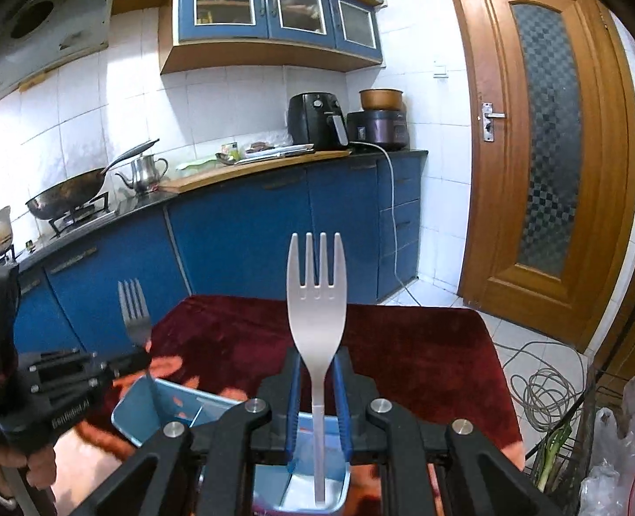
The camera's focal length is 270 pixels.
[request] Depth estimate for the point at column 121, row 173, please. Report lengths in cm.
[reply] 82.2 cm
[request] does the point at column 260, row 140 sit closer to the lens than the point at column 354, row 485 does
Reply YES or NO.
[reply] NO
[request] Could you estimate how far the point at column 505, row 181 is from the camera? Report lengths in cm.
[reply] 93.4 cm
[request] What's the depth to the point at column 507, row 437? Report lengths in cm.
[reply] 18.2 cm
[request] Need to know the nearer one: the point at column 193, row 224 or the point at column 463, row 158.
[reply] the point at column 193, row 224
